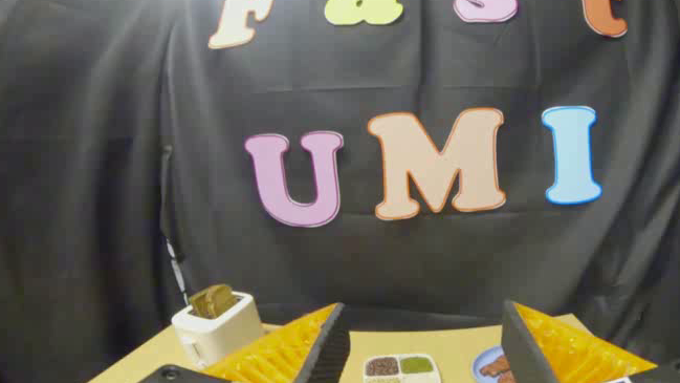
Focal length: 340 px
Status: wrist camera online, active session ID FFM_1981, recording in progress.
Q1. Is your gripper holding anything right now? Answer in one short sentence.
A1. No, my gripper is open and isn't holding anything.

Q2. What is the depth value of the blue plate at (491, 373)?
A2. The blue plate at (491, 373) sits about 563 mm away.

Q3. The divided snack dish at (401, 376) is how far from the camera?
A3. About 614 mm from the camera.

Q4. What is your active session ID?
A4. FFM_1981

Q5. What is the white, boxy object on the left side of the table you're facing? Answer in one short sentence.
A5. It is a toaster.

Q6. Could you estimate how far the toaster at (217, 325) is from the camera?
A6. Its depth is about 637 mm.

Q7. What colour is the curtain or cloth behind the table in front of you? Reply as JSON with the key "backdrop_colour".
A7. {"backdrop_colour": "black"}

